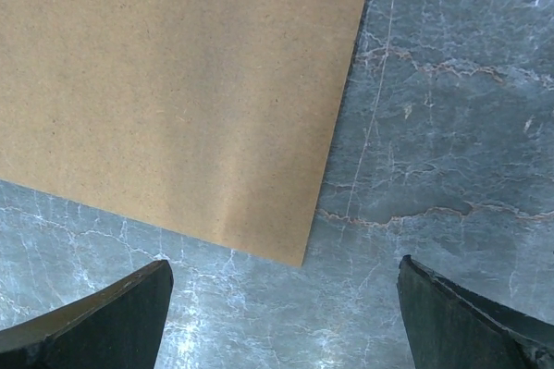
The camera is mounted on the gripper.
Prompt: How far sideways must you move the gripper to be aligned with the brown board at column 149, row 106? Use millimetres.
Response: 55 millimetres left, approximately.

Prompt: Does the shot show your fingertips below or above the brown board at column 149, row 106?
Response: The fingertips appear below the brown board at column 149, row 106 in the shot.

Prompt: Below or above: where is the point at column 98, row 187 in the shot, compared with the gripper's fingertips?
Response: In the shot, the point at column 98, row 187 is above the gripper's fingertips.

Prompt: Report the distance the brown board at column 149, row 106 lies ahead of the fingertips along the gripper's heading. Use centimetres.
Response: 6 centimetres in the pointing direction.

